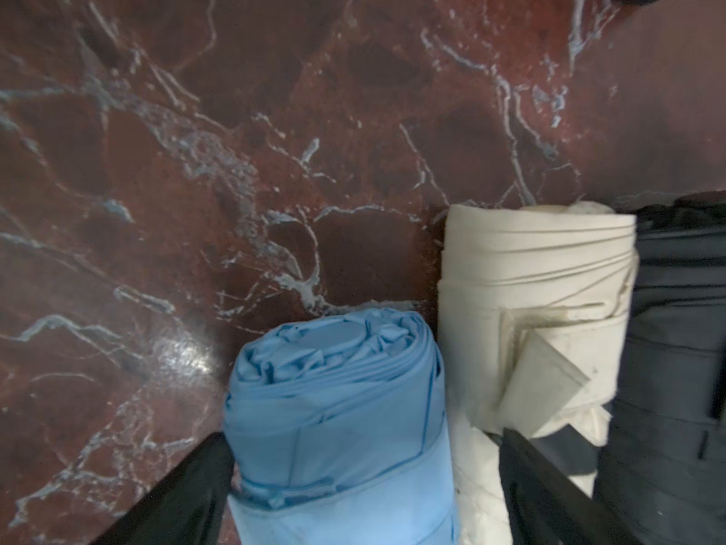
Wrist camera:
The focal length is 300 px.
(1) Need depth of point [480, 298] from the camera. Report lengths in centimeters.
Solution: 9.8 cm
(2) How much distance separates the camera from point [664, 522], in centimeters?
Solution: 12.9 cm
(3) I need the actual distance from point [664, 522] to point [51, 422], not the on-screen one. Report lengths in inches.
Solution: 9.5 in
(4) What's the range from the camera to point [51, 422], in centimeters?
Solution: 10.6 cm
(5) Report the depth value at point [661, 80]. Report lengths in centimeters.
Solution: 13.3 cm
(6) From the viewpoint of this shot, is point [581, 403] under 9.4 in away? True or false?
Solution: true
